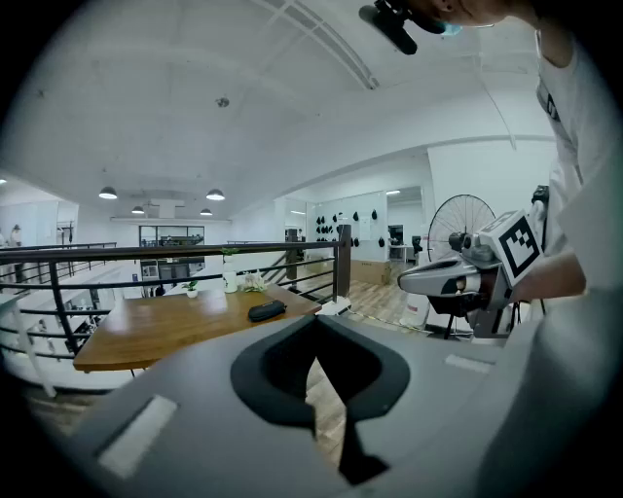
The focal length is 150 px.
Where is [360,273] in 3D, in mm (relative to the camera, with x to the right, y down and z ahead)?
(1188, 710, 3494)

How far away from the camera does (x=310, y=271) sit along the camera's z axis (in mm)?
4541

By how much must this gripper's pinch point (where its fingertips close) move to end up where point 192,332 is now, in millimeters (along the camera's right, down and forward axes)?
(-438, 258, 279)

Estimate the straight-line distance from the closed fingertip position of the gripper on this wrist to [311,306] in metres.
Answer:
0.605

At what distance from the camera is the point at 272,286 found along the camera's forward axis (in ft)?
3.143

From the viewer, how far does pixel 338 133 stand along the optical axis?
2056mm

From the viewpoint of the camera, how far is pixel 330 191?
455.5 cm

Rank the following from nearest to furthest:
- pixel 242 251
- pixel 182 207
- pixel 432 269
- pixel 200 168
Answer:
pixel 432 269
pixel 242 251
pixel 200 168
pixel 182 207

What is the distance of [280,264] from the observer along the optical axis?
122.63 inches

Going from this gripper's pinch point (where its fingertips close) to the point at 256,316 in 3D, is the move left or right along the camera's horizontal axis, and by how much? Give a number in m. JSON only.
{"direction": "left", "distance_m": 0.227}

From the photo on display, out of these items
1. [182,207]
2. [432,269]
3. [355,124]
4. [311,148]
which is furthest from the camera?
[182,207]

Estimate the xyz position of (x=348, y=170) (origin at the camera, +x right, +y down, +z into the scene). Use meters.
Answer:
(0.570, -1.179, 2.126)

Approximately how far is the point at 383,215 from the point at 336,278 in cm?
240.1

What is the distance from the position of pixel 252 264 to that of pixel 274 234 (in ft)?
4.745

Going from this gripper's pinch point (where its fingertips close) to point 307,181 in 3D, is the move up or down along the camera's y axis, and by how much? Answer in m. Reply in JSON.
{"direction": "up", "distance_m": 1.245}

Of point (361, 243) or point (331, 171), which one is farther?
point (361, 243)

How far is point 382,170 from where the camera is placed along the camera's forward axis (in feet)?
10.945

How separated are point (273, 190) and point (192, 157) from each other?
2342mm

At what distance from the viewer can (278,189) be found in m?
3.188

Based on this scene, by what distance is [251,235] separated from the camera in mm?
4940

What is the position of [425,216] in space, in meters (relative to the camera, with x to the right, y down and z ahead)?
(2.428, -0.622, 2.659)

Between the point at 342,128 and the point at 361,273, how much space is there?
3089mm

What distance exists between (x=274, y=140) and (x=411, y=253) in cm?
628.3

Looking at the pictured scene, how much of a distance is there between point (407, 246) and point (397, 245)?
42.3 centimetres

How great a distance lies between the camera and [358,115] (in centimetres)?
177.9

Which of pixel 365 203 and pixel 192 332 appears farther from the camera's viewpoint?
pixel 365 203

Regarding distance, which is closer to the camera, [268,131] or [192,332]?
[192,332]
